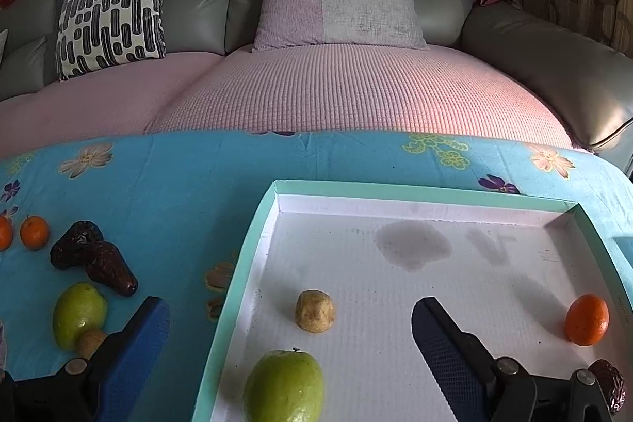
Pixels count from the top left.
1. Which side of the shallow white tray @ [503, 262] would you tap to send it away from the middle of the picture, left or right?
left
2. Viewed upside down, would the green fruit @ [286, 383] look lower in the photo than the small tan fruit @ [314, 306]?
no
